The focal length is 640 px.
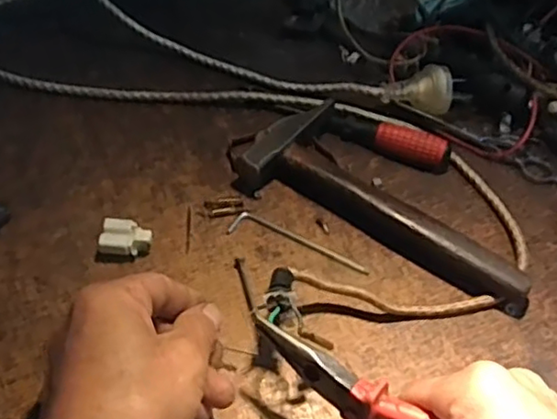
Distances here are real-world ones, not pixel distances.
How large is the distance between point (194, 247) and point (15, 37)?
293 mm

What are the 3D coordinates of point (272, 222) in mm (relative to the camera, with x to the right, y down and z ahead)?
(-4, 9, 445)

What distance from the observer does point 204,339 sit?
316 millimetres

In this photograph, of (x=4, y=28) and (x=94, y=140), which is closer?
(x=94, y=140)

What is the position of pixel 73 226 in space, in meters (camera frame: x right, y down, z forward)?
(-0.135, 0.011, 0.427)

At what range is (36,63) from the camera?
0.535m

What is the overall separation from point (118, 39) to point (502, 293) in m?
0.384

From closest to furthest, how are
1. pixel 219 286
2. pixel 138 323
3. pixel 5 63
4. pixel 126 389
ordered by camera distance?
1. pixel 126 389
2. pixel 138 323
3. pixel 219 286
4. pixel 5 63

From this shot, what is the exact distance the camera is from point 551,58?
57.3 centimetres

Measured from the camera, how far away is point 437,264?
423 millimetres

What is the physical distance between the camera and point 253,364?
0.372m

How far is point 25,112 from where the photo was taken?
49.5 cm

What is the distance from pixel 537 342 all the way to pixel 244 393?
0.185 metres

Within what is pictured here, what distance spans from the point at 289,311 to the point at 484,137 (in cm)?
25.8

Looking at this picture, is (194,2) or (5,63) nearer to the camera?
(5,63)

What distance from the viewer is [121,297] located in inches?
12.03

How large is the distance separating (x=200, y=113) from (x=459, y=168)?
0.680ft

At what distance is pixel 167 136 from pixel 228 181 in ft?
0.217

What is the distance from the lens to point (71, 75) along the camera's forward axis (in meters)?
0.525

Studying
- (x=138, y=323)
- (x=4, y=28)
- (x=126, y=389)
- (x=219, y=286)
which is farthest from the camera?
(x=4, y=28)

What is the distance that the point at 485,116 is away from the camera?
0.543 meters

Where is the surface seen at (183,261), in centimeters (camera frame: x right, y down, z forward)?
(-6.1, 3.3, 41.6)

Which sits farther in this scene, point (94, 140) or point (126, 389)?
point (94, 140)
